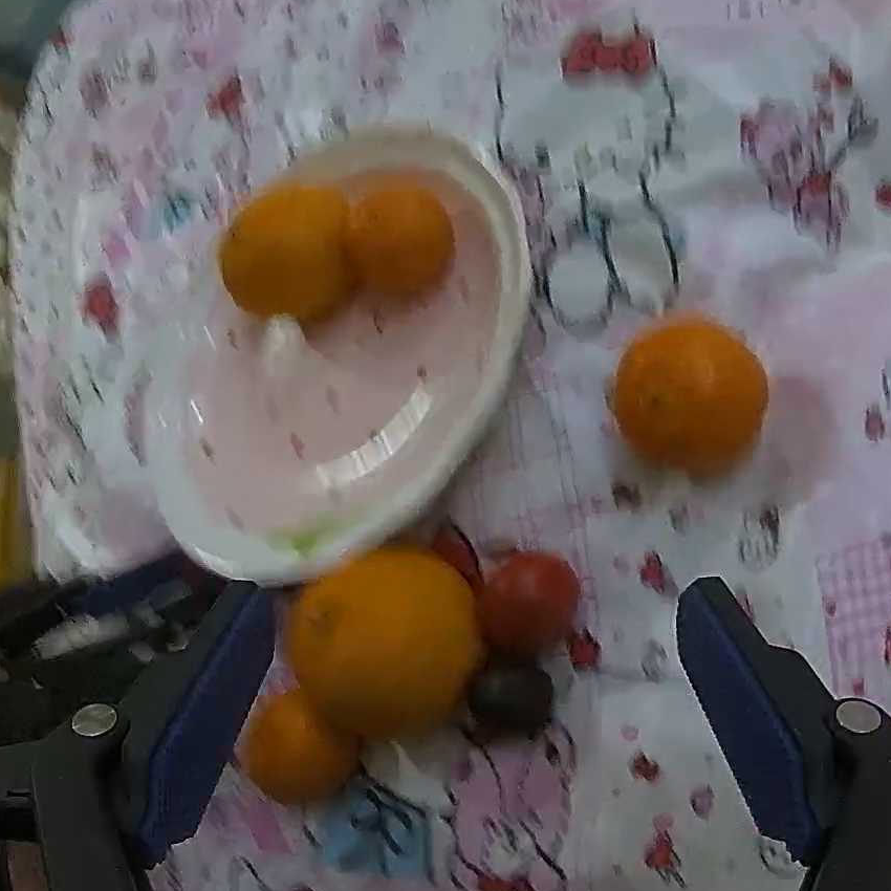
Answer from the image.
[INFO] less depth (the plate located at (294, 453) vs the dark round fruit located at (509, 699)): dark round fruit
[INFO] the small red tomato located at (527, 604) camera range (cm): 17.6
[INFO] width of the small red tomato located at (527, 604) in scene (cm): 2.9
